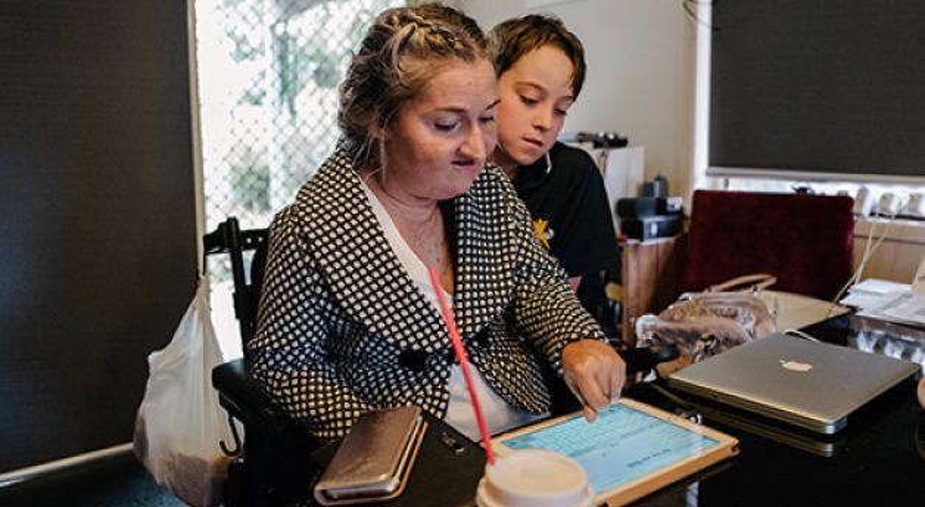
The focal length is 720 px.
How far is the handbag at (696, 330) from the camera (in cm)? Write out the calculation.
Edge pixels: (636, 336), (776, 281)
Actual size ≈ 42.3 cm
Apparent size = √((776 − 636)² + (336 − 281)²) = 150 px
Distance = focal length × actual size / apparent size = 720 × 42.3 / 150 = 203.0 cm
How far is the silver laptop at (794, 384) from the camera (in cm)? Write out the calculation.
Edge pixels: (667, 379), (919, 366)
Actual size ≈ 33.8 cm
Apparent size = √((919 − 667)² + (379 − 366)²) = 252 px
Distance = focal length × actual size / apparent size = 720 × 33.8 / 252 = 96.6 cm
